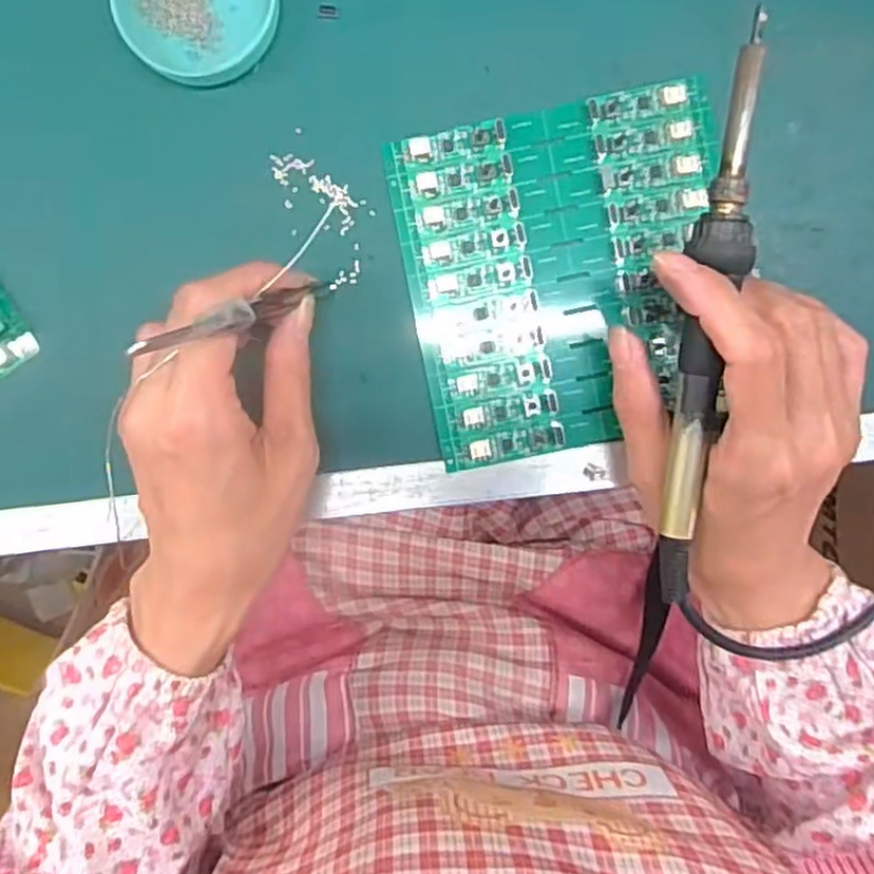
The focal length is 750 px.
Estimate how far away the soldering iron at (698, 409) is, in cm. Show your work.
Opposite edges: (760, 9), (618, 725)
Physical size parallel to the image plane ≈ 26.4 cm
Size in the image = sqrt((760 - 618)^2 + (725 - 9)^2) = 730 px
Distance = focal length * physical size / size in the image = 750 * 26.4 / 730 = 27.1 cm
